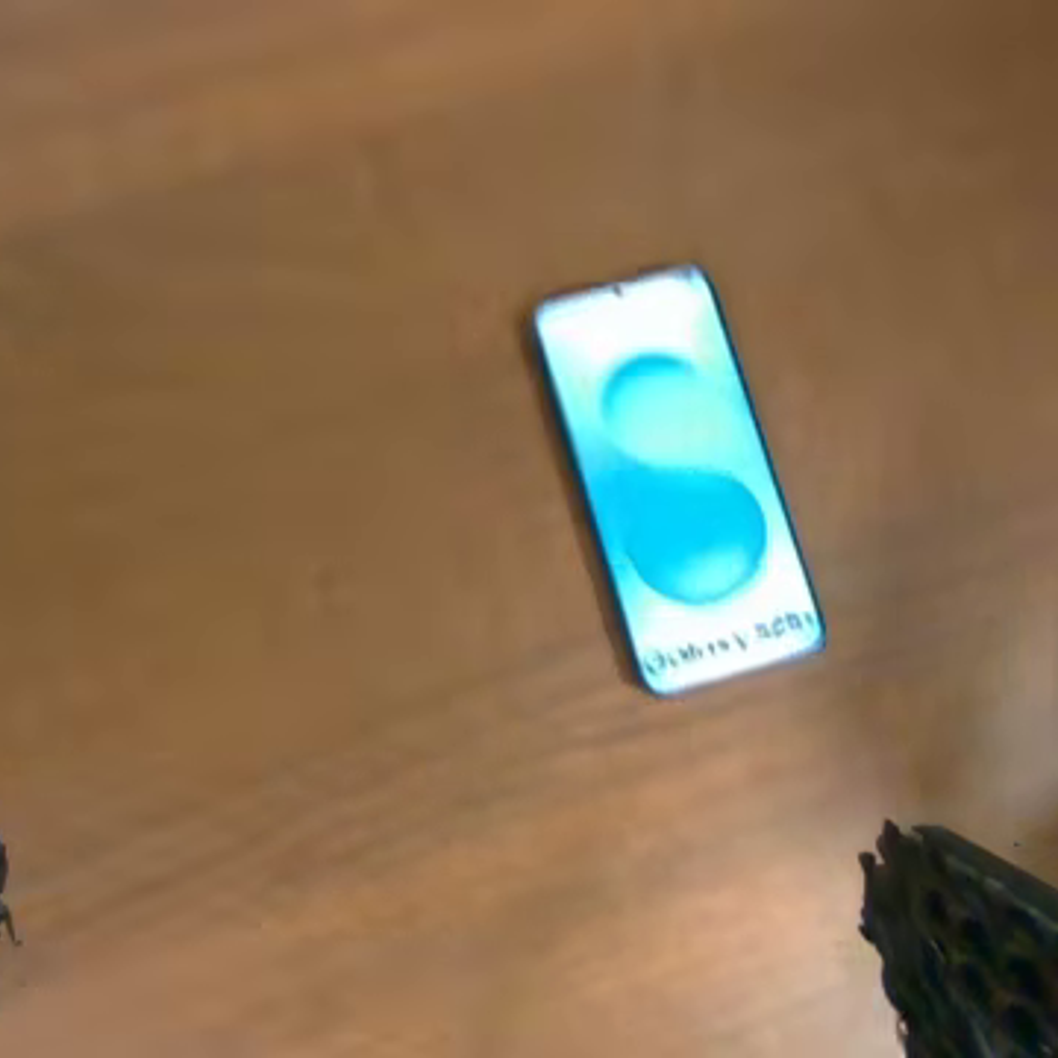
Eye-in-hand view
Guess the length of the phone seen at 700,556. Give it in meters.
The maximum extent of the phone seen at 700,556 is roughly 0.159 m.
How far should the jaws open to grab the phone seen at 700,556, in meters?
To fit around the phone seen at 700,556, the fingers should spread 0.074 m.
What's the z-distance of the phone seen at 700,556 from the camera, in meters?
The camera's distance to the phone seen at 700,556 comes out to 0.369 m.
